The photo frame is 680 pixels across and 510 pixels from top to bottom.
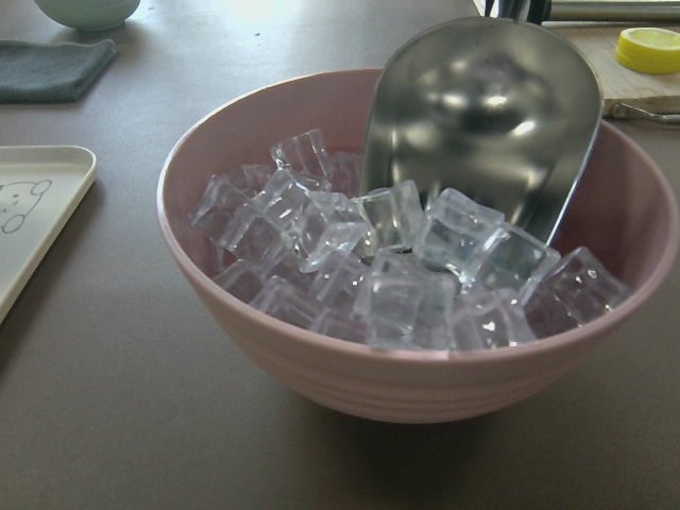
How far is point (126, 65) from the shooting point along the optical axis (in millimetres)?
530

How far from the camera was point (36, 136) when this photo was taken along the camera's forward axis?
1.391ft

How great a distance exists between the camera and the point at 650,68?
441 millimetres

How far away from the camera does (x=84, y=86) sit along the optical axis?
1.580 ft

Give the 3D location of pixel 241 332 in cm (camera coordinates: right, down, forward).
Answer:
(-3.0, 2.3, 15.2)

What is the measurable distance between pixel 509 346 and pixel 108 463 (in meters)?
0.179

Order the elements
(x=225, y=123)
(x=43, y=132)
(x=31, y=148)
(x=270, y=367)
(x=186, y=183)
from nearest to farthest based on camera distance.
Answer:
1. (x=270, y=367)
2. (x=186, y=183)
3. (x=225, y=123)
4. (x=31, y=148)
5. (x=43, y=132)

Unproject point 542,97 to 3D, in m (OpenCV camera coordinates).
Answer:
(0.089, -0.071, 0.217)

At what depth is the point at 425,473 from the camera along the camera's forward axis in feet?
0.685

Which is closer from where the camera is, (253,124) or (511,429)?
(511,429)

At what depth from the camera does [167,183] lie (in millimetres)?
184

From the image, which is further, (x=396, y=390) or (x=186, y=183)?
(x=186, y=183)

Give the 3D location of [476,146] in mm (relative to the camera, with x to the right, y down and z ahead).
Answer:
(61, -50, 221)

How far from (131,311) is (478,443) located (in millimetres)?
195

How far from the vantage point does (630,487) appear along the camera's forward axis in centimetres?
20.2

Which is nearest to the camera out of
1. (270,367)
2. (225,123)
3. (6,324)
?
(270,367)

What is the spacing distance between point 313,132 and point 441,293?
5.82 inches

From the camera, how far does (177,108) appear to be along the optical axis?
0.454 meters

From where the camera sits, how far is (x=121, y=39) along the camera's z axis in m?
0.585

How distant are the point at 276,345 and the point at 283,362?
0.44 inches

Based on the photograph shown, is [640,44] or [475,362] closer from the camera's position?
[475,362]

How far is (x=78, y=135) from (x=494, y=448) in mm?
404

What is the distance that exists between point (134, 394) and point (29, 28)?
0.607 metres
